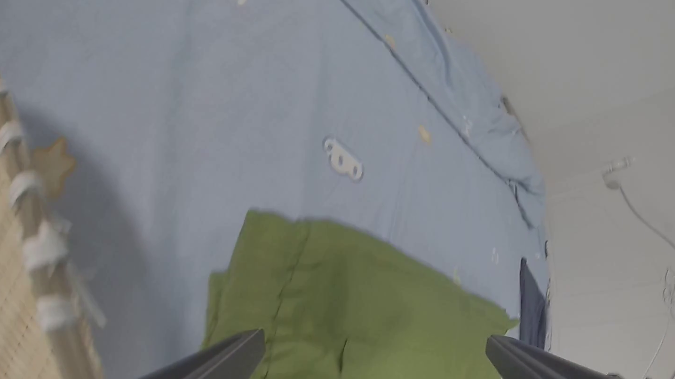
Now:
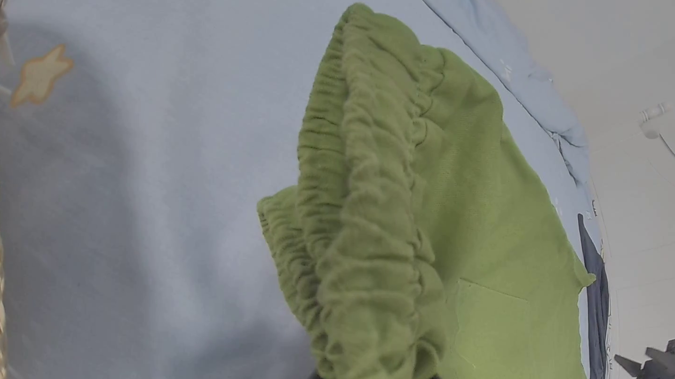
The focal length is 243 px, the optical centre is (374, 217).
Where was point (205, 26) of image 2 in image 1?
[179, 126]
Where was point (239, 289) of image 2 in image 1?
[200, 335]
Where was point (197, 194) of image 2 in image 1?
[175, 275]
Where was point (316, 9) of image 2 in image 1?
[277, 93]
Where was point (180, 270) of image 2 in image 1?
[165, 323]
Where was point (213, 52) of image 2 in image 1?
[185, 156]
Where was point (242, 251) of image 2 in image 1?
[203, 312]
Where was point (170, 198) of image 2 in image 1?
[158, 278]
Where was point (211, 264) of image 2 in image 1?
[184, 320]
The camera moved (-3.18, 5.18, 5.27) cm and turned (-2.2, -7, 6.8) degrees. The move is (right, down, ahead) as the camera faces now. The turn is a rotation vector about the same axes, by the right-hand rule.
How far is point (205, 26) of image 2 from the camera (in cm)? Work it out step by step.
Same point in image 1: (179, 126)
Lens distortion: too large to triangulate
Depth by eye ≈ 9.3 cm
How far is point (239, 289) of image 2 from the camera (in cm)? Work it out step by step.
Same point in image 1: (200, 335)
Lens distortion: too large to triangulate
Depth by eye ≈ 8.0 cm
